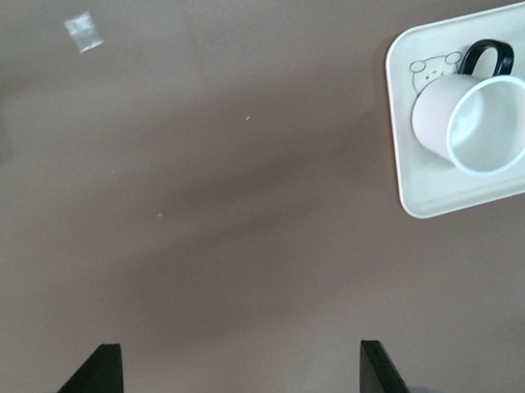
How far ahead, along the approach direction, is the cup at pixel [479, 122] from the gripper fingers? 12 inches
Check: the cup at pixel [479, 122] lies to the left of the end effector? Nope
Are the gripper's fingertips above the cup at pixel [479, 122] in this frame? Nope
